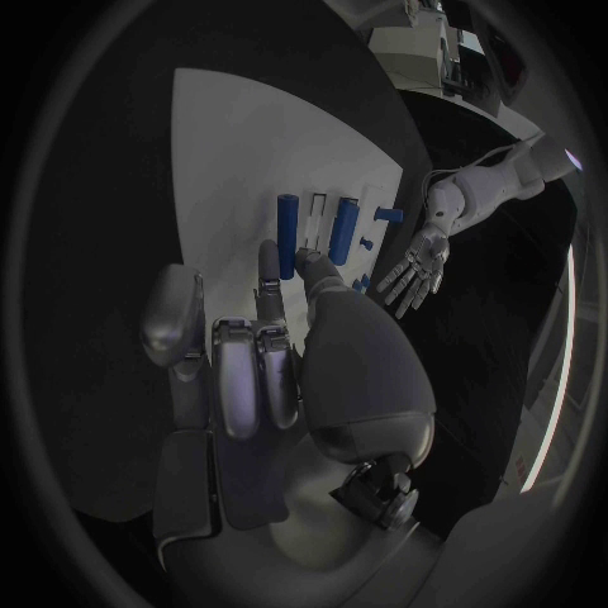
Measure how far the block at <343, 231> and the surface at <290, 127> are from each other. 10.4 centimetres.
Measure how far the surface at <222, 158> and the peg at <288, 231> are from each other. 6.6 centimetres.
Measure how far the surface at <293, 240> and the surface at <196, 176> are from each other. 8.2 centimetres.
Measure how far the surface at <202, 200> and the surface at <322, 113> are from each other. 12.9 centimetres.
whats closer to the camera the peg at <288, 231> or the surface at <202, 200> The surface at <202, 200>.
